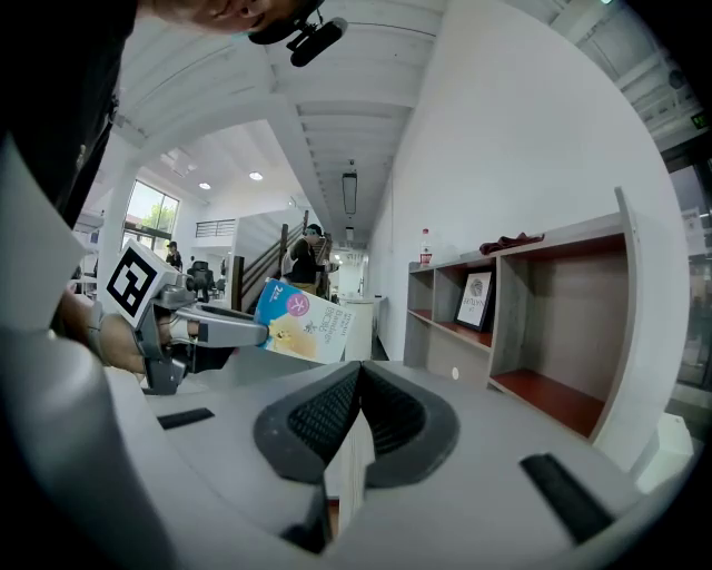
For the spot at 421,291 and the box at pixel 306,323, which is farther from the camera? The spot at 421,291, it's more distant.
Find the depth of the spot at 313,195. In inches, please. Depth: 118.5 in.
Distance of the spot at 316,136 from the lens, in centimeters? It's roughly 171.2 cm from the lens.
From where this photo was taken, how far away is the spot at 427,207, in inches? 39.1 in from the camera.
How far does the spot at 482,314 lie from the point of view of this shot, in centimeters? 44.5 cm.
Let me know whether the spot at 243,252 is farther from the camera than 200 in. no
